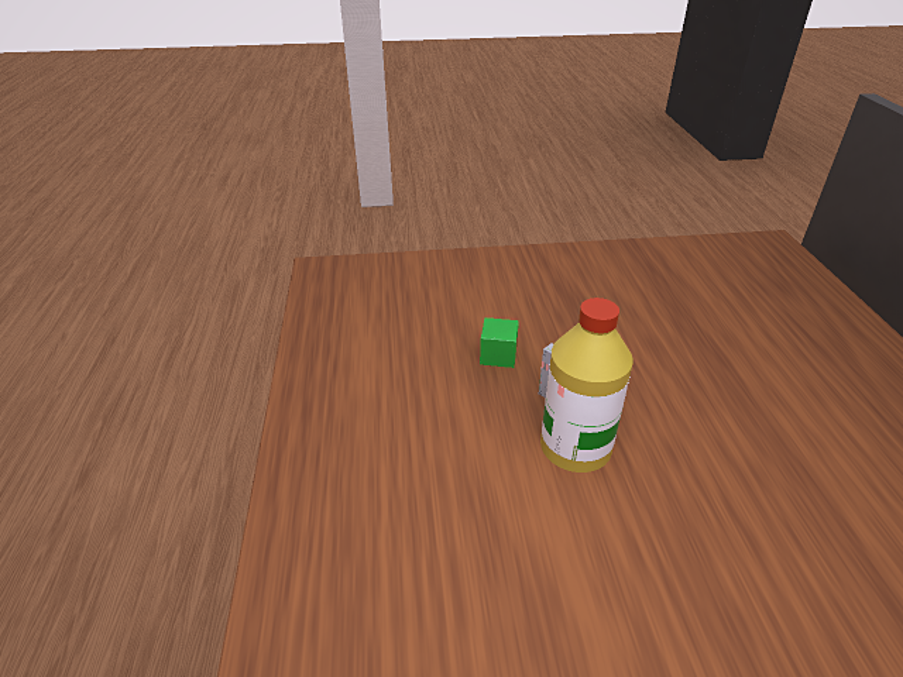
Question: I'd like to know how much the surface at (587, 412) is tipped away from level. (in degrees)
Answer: 90 degrees

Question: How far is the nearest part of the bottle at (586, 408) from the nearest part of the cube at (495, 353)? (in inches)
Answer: 3.4 inches

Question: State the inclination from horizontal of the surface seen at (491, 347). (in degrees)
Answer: 90 degrees

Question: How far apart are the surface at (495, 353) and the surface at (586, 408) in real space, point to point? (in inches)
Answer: 6.7 inches

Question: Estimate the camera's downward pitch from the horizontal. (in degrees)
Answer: 38 degrees

